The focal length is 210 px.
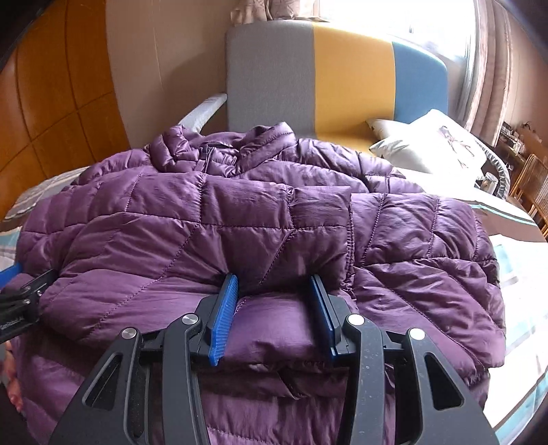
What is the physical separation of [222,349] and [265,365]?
0.020 m

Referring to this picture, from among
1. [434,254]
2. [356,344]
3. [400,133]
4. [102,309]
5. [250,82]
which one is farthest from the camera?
[250,82]

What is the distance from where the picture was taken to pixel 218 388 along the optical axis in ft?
0.257

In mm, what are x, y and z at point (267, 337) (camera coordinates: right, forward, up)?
(-3, 87, -49)

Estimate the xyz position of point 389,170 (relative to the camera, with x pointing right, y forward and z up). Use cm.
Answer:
(12.2, 19.7, 6.2)

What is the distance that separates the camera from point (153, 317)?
0.290 ft

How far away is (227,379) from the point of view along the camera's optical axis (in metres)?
0.078

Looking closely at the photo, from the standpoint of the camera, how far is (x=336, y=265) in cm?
11.3

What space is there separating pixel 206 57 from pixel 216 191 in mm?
1211

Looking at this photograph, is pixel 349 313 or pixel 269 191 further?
pixel 269 191

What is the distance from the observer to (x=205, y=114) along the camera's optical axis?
0.536 m

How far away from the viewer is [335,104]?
2.462ft

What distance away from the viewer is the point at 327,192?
12.8 cm

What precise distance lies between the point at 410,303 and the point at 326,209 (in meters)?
0.077

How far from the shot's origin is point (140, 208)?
5.08 inches

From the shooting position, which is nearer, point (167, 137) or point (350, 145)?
point (167, 137)

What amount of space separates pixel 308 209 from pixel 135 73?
1.517m

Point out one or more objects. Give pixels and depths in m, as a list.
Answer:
- large purple quilted puffer jacket [260,223]: 0.121 m
- puffy purple jacket [240,219]: 0.122 m
